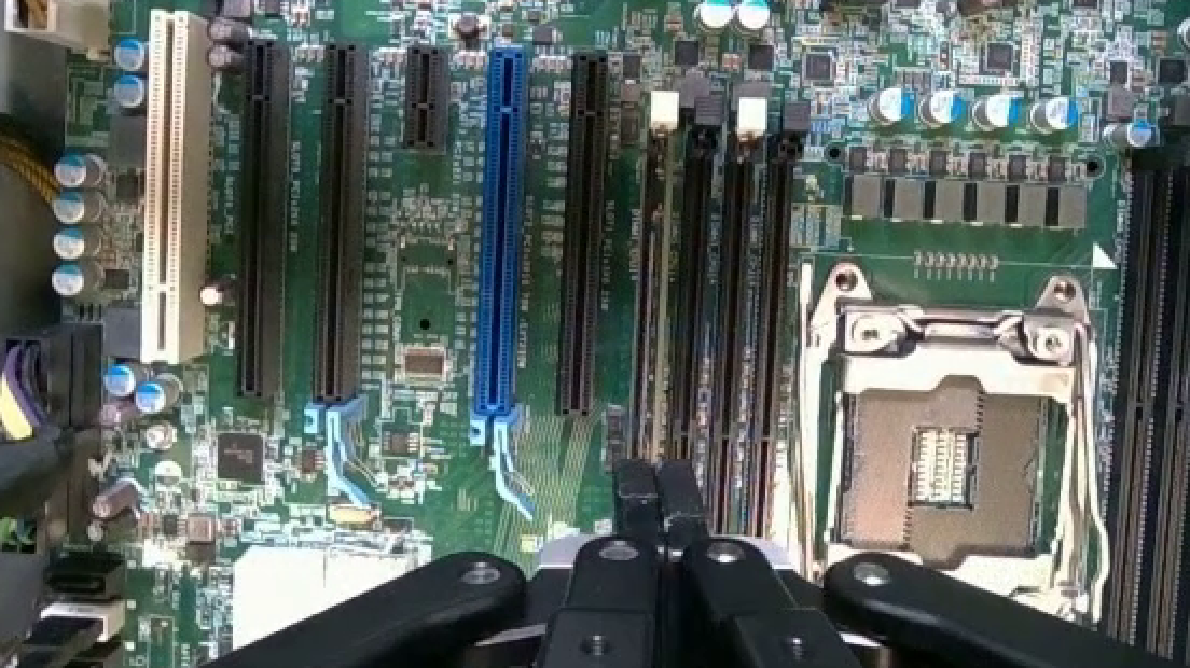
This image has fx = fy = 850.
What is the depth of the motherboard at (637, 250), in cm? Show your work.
Actual span ≈ 27.0 cm
Opposite edges: (57, 284), (1126, 222)
Span in pixels = √((1126 − 57)² + (284 − 222)²) = 1071 px
Distance from the camera = focal length × actual span ÷ span in pixels = 850 × 27.0 ÷ 1071 = 21.4 cm
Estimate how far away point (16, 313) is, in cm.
20.8
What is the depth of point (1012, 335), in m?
0.213
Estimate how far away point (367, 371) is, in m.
0.219
